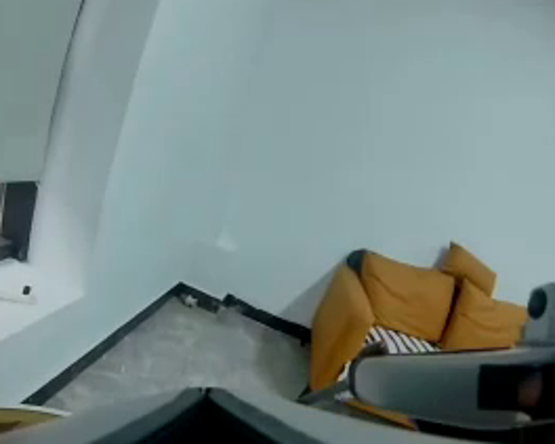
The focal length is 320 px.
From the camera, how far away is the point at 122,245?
92.6 centimetres

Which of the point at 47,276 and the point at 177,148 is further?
the point at 177,148

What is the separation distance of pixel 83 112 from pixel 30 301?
523 millimetres

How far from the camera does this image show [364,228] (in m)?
1.730

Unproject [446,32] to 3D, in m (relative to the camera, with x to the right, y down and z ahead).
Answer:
(0.948, -1.008, 1.563)

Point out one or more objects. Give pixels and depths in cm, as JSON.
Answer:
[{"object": "white wall", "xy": [480, 78], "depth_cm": 158.7}]

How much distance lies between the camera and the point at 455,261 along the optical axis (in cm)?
163.1

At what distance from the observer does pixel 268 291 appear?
182.2cm

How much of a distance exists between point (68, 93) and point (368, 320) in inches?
48.33

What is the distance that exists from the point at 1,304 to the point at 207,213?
1.208m

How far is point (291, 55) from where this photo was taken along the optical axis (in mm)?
1617

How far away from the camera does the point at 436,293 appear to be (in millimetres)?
1568

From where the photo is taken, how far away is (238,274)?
1.811 m

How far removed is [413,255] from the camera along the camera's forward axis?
1.733 m

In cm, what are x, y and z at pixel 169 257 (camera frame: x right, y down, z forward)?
(-49.4, 16.5, 139.5)

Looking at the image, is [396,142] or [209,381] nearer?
[209,381]

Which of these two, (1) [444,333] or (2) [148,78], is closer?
(2) [148,78]
